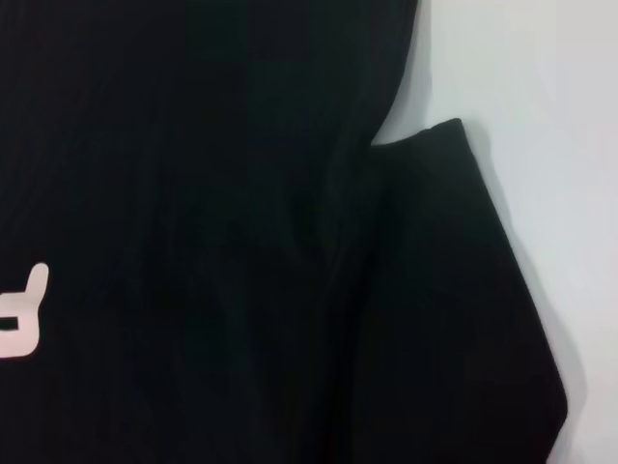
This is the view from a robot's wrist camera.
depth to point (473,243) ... 21.6 centimetres
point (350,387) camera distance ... 21.7 centimetres
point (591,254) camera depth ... 20.0 centimetres
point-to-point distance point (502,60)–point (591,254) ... 8.6 centimetres
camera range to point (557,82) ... 22.3 centimetres
